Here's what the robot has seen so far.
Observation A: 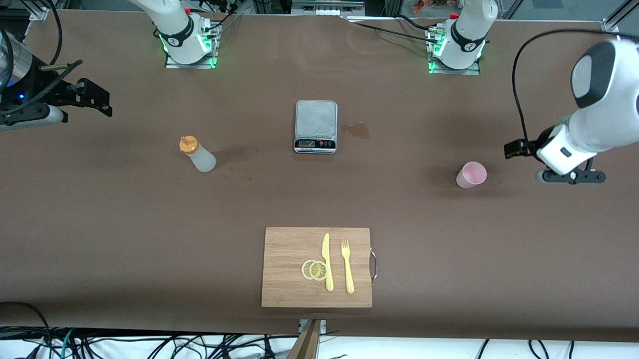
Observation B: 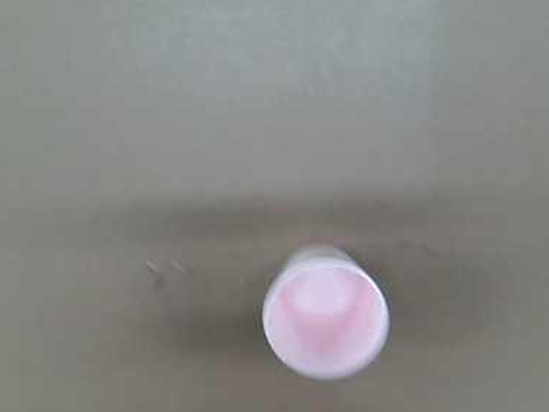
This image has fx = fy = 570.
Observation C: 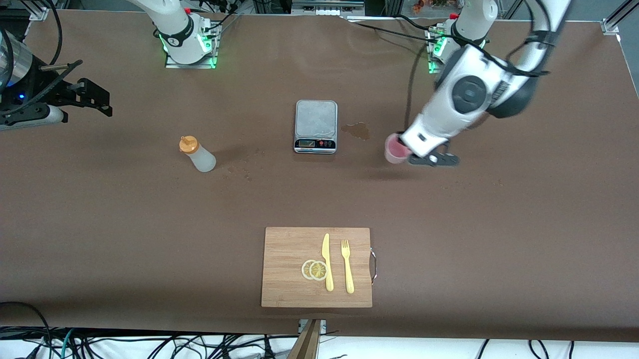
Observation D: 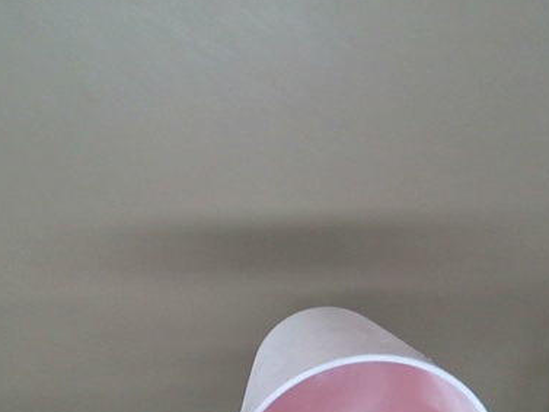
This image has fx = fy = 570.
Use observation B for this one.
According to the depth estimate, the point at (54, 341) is 0.440 meters from the camera.
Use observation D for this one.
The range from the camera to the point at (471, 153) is 0.332 meters.
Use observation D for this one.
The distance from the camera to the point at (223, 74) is 0.319 meters.
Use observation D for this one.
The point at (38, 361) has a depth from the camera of 0.343 meters.
